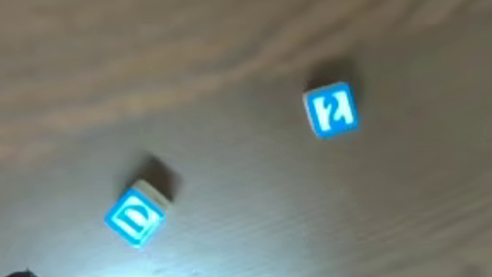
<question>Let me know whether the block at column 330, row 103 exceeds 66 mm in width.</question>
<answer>no</answer>
